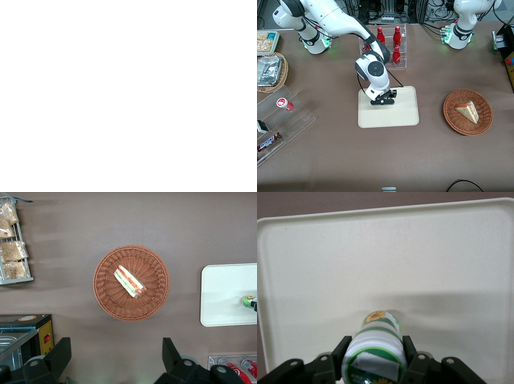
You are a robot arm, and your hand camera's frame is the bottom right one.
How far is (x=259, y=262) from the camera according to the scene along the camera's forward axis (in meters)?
0.235

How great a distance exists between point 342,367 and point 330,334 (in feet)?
0.457

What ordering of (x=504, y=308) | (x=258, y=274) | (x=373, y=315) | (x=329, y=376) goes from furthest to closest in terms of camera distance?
(x=258, y=274)
(x=504, y=308)
(x=373, y=315)
(x=329, y=376)

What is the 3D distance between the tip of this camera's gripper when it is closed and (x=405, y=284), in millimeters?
97

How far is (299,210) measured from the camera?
224mm

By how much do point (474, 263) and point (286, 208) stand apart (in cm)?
28.2

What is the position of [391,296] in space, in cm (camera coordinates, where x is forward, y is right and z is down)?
(22.6, 0.7, 1.2)

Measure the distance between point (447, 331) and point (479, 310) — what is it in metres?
0.053

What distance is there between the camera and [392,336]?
5.20 inches

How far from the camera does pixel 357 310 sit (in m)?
0.234

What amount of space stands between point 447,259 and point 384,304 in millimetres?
110

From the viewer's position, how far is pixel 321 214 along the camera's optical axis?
0.212m

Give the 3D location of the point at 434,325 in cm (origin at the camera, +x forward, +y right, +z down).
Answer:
(22.7, 6.9, 5.5)

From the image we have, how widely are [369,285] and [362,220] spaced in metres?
0.094

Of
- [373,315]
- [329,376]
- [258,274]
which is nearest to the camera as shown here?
[329,376]

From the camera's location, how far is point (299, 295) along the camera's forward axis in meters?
0.239

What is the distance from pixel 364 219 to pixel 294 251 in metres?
0.117

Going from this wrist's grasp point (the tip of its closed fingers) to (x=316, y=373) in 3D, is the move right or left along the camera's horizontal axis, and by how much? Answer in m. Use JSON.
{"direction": "left", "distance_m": 0.029}

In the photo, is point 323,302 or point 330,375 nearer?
point 330,375

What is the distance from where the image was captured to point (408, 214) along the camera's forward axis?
21.1 centimetres

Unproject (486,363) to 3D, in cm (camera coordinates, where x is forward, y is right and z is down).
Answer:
(22.7, 14.8, 11.2)

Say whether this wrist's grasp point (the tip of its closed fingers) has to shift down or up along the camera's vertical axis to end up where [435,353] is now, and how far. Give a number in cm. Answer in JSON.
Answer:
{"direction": "down", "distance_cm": 4.6}

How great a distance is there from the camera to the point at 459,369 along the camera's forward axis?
91 mm

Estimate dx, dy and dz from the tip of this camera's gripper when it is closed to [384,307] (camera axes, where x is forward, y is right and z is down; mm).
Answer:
(75, 5, -25)

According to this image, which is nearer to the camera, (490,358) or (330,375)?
(330,375)

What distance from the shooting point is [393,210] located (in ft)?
0.677
